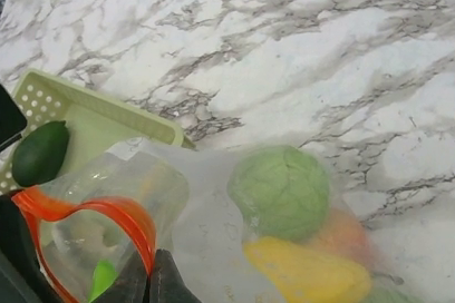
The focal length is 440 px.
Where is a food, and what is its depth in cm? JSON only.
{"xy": [38, 158], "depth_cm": 55.7}
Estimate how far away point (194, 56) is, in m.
0.527
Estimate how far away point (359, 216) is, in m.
0.370
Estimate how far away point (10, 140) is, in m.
0.266
